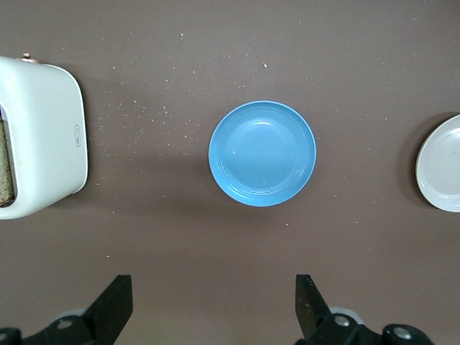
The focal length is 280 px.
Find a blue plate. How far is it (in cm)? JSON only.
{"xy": [262, 147], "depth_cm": 52.8}
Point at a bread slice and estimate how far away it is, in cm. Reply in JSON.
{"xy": [7, 192], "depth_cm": 37.6}
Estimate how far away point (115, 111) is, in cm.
51.2
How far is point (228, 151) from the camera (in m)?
0.528
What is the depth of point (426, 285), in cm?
62.4
